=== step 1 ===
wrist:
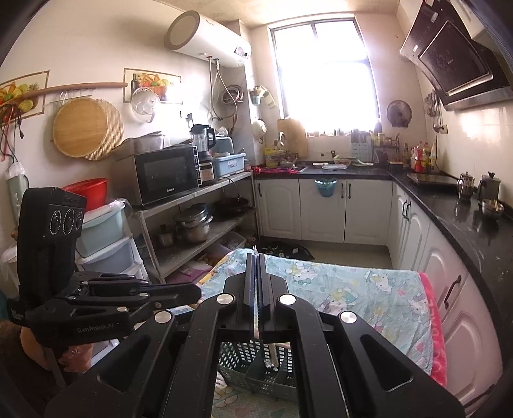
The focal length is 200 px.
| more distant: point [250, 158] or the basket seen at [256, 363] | Point [250, 158] |
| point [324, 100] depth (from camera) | 74 in |
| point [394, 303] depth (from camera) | 16 in |
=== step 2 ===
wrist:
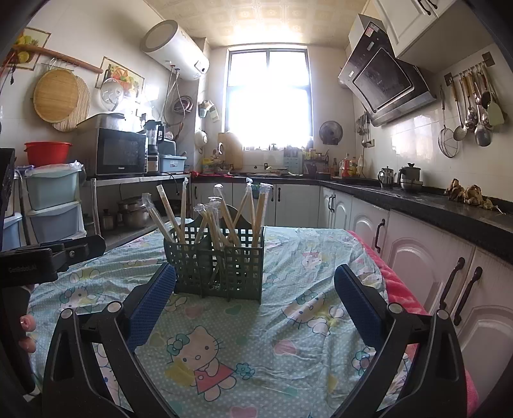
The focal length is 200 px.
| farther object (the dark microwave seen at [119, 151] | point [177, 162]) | Point [177, 162] |
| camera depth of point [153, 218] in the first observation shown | 52 in |
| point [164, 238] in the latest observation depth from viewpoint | 13 in |
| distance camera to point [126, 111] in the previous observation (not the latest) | 40 in |
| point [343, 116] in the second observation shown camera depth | 82 in |
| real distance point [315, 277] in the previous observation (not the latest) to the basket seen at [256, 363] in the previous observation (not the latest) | 16 in |
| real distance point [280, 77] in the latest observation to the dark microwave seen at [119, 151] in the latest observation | 90 in |
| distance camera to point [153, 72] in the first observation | 44 in |
